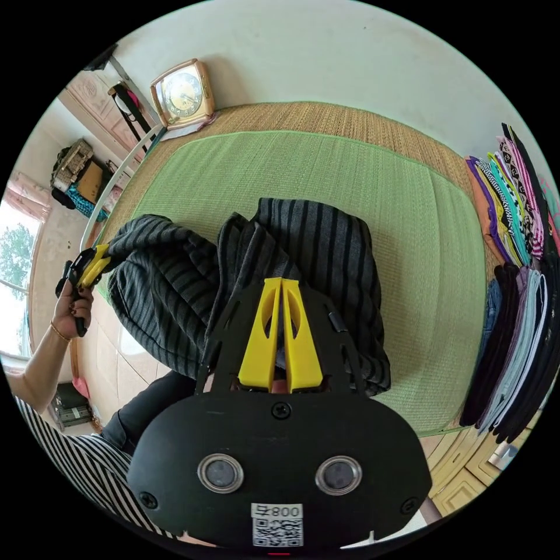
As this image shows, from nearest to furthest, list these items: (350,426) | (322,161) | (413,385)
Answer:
1. (350,426)
2. (413,385)
3. (322,161)

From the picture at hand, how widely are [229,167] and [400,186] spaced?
419 millimetres

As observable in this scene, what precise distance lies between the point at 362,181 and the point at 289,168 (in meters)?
0.167

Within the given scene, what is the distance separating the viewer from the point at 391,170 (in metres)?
0.283

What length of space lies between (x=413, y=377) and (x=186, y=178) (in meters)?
0.719

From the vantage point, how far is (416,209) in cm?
25.9

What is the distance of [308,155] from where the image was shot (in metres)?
0.319

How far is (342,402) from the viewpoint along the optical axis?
47mm

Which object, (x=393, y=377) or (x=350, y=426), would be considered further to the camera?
(x=393, y=377)

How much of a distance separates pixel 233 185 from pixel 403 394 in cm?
56.2

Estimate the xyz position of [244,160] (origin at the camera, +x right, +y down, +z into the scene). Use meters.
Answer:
(-0.100, -0.321, 0.346)

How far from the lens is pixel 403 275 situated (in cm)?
24.6

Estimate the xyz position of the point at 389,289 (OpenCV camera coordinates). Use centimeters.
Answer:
(18.3, 0.7, 24.7)

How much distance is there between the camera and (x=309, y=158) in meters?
0.317

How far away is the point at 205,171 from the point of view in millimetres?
363

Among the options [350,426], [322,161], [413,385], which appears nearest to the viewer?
[350,426]

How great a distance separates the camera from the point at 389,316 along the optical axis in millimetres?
239

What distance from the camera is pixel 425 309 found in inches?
8.89

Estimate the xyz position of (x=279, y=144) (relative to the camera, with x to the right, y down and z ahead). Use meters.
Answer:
(-0.009, -0.368, 0.339)

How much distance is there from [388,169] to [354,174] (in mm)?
101

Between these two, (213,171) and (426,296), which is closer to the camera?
(426,296)

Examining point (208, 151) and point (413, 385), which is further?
point (208, 151)

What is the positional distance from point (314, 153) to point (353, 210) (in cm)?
18.7
